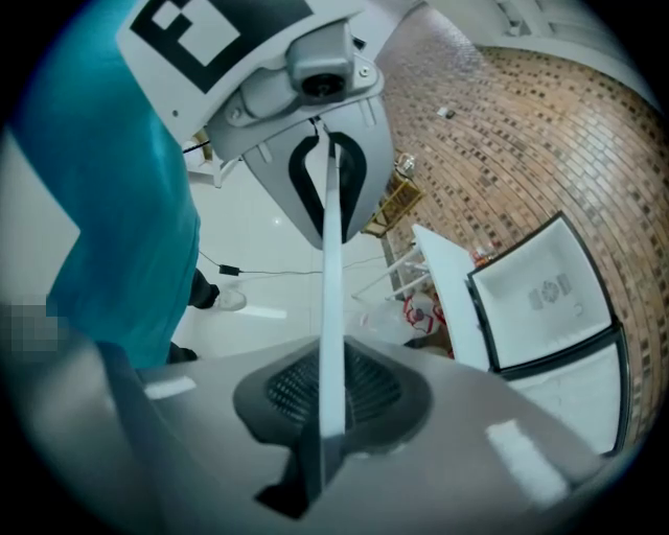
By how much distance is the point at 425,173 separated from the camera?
4.177 feet

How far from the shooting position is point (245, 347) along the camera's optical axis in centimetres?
75.7

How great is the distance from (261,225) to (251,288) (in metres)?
0.549

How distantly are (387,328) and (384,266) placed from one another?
82.3cm

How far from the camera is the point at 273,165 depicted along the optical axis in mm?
83

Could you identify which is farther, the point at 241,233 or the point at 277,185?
the point at 241,233

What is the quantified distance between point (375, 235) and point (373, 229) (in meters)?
0.089

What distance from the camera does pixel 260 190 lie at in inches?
55.06

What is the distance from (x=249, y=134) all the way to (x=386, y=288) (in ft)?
4.666

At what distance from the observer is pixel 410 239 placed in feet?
4.427

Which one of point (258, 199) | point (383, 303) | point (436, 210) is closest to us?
point (383, 303)

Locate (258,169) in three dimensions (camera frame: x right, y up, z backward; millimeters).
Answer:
(-47, 55, -83)

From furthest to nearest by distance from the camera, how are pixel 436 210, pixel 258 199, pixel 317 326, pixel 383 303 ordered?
pixel 258 199
pixel 436 210
pixel 317 326
pixel 383 303

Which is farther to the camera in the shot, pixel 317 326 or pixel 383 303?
pixel 317 326

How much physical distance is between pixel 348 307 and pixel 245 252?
85.6 centimetres

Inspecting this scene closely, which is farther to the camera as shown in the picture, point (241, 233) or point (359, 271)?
point (359, 271)

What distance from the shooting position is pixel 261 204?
1321 millimetres

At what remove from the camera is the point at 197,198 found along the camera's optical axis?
108.1 centimetres

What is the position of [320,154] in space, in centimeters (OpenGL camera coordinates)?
(-26.1, 177.1, -235.4)

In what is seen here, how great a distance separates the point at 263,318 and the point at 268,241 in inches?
22.59

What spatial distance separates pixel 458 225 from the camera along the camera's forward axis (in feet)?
3.070

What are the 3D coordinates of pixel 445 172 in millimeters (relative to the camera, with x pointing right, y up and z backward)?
(920, 728, -1068)

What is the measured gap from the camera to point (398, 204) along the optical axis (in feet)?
4.729
